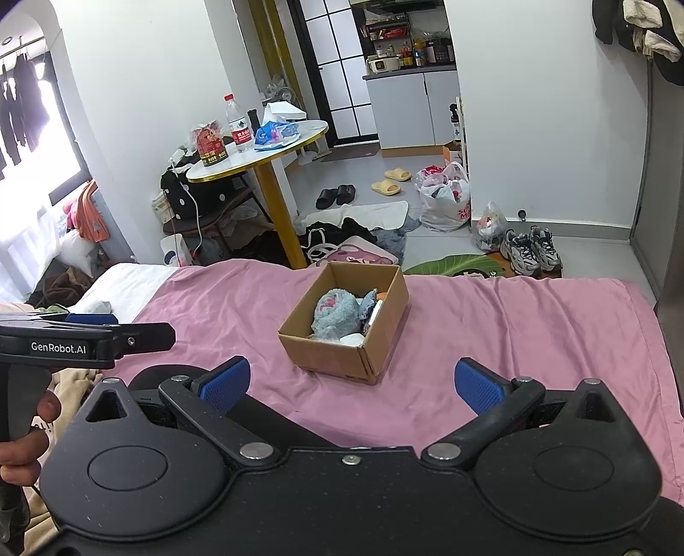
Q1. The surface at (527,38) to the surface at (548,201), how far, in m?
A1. Best guess: 0.79 m.

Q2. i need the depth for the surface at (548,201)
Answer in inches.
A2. Depth: 52 in.

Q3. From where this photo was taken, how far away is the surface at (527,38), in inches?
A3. Approximately 34 in.

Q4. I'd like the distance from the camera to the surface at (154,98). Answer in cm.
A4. Roughly 128 cm.

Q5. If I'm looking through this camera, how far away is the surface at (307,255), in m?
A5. Somewhere near 1.55 m.

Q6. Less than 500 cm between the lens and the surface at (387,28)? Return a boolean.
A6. true

